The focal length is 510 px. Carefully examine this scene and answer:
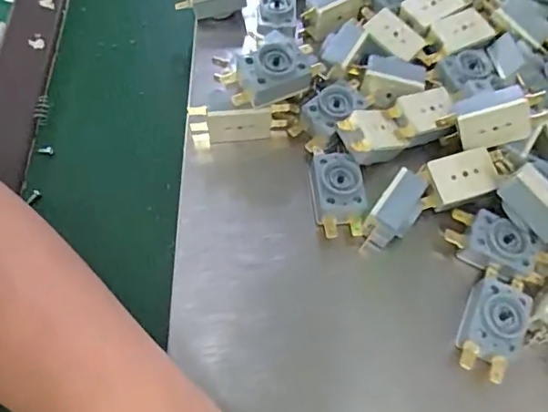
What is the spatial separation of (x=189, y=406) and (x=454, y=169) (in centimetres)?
19.1

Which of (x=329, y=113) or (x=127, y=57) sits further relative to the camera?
(x=127, y=57)

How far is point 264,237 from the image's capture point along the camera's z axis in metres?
0.287

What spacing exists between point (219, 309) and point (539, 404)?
6.94 inches

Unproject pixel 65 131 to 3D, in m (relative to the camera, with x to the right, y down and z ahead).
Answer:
(-0.141, -0.050, 0.343)

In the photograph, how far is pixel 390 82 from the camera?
31.6 centimetres

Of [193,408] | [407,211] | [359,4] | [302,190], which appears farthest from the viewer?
[359,4]

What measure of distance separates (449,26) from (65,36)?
0.278 meters

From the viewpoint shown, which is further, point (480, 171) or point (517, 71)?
point (517, 71)

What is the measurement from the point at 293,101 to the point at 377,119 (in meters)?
0.053

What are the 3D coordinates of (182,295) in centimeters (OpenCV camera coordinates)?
(-4.7, 4.7, 26.3)

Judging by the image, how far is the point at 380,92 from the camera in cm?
31.9

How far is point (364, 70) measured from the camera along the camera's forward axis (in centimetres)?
31.9

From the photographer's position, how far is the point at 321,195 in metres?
0.280

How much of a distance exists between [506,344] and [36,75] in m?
0.361

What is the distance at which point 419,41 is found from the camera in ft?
1.122

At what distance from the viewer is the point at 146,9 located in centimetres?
37.5

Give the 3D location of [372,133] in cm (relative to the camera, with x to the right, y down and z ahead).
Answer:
(5.6, -4.1, 28.7)

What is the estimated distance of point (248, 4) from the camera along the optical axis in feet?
1.147

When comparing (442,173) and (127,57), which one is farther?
(127,57)

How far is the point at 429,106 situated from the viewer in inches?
12.10

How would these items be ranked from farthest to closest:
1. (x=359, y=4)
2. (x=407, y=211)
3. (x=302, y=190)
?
(x=359, y=4) → (x=302, y=190) → (x=407, y=211)

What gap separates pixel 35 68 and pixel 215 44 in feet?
0.451
